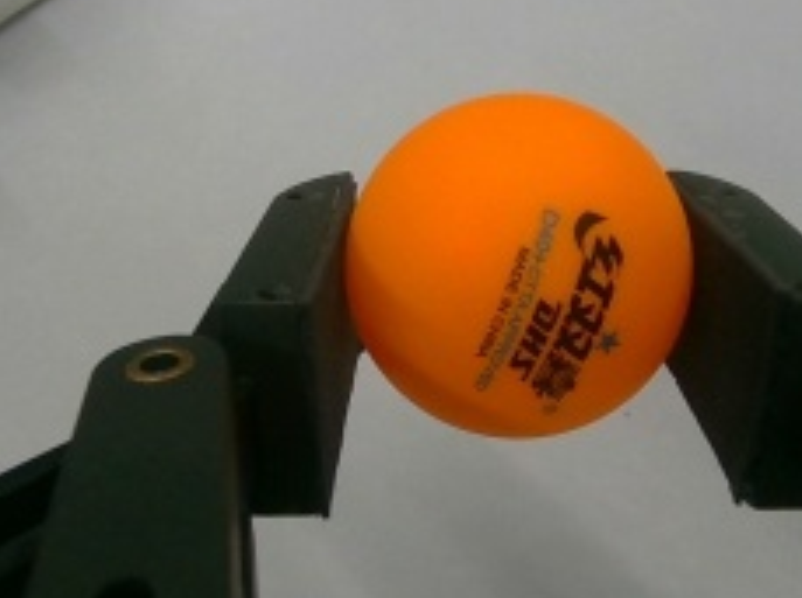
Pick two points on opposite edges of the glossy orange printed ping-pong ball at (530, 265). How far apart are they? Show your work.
Physical span ~ 4.1 cm
Edge pixels: (348, 265), (691, 265)
Apparent span = 691 - 348 = 343 px
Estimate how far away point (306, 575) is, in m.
0.162
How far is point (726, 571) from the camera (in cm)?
14.4
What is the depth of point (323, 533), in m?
0.167
